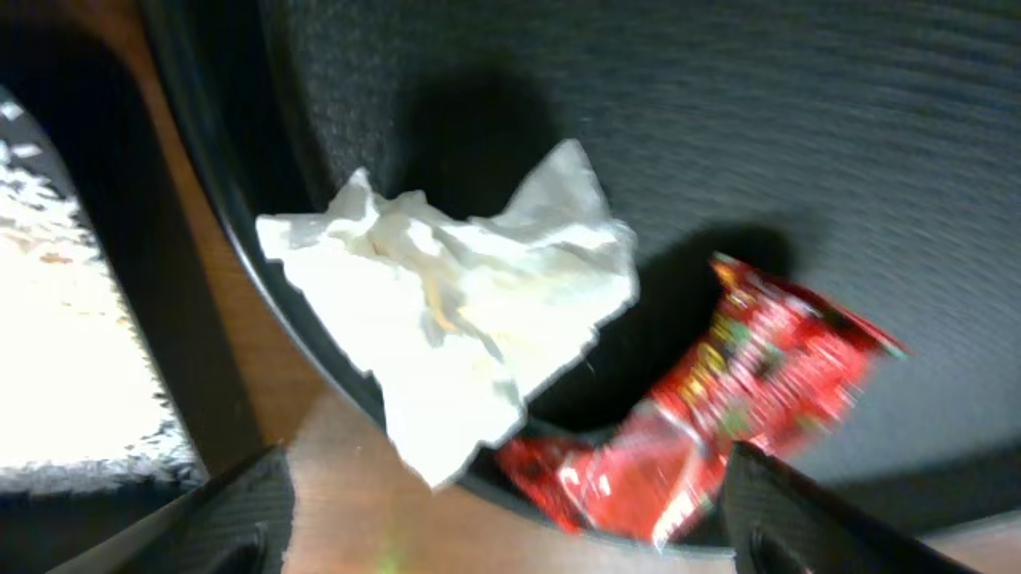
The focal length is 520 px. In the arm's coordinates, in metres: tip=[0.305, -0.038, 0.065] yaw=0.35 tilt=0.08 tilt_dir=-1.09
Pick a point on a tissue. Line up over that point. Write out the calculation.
Tissue: pixel (522, 281)
Going straight down, the gripper lands at: (511, 268)
Offset right in the picture: about 0.003 m
Offset up in the picture: about 0.013 m (measured parallel to the ground, though from here the point appears below the landing spot)
Picture right, in the arm's axes = (cos(yaw), sin(yaw)) = (cos(0.35), sin(0.35)) = (0.939, 0.343)
Picture up, in the arm's axes = (-sin(yaw), cos(yaw)) = (-0.343, 0.939)
Move = offset right * picture right + offset up * picture up = 0.003 * (0.939, 0.343) + 0.013 * (-0.343, 0.939) = (-0.002, 0.013) m
New position = tip + move = (0.305, -0.038) + (-0.002, 0.013) = (0.303, -0.025) m
Length of the move = sqrt((-0.002)^2 + 0.013^2) = 0.013 m
Lined up before the move (within 0.02 m)? 0.013 < 0.02, so yes
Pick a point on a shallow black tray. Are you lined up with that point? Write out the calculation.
Shallow black tray: pixel (795, 128)
Going straight down, the gripper lands at: (511, 268)
Offset right in the picture: about 0.078 m
Offset up in the picture: about 0.044 m
Picture right, in the arm's axes = (cos(yaw), sin(yaw)) = (cos(0.35), sin(0.35)) = (0.939, 0.343)
Picture up, in the arm's axes = (-sin(yaw), cos(yaw)) = (-0.343, 0.939)
Move = offset right * picture right + offset up * picture up = 0.078 * (0.939, 0.343) + 0.044 * (-0.343, 0.939) = (0.058, 0.068) m
New position = tip + move = (0.305, -0.038) + (0.058, 0.068) = (0.363, 0.030) m
Length of the move = sqrt(0.058^2 + 0.068^2) = 0.089 m
Lined up (within 0.02 m)? 0.089 >= 0.02, so no
